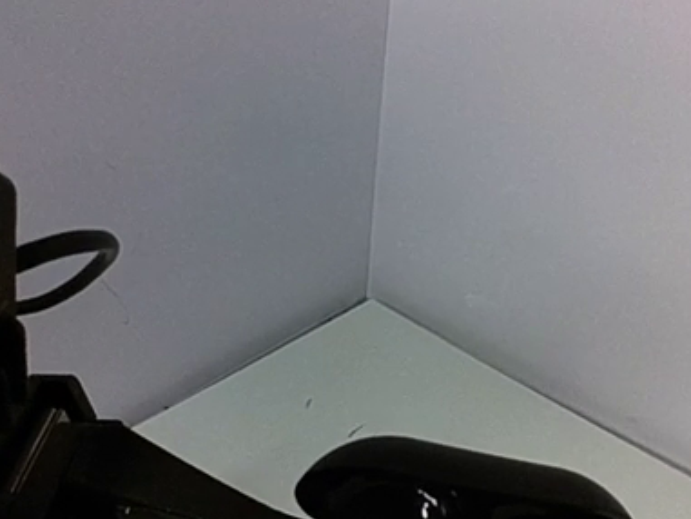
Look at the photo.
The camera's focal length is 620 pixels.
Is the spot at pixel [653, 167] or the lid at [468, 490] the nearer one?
the lid at [468, 490]

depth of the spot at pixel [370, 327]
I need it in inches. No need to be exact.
30 inches

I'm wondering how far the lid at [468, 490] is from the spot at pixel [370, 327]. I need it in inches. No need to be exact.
26 inches

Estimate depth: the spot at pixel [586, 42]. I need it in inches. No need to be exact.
20 inches

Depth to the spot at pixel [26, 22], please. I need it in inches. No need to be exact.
16 inches

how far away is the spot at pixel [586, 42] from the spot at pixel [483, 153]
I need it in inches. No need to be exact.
7 inches

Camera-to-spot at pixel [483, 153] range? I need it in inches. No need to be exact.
25 inches

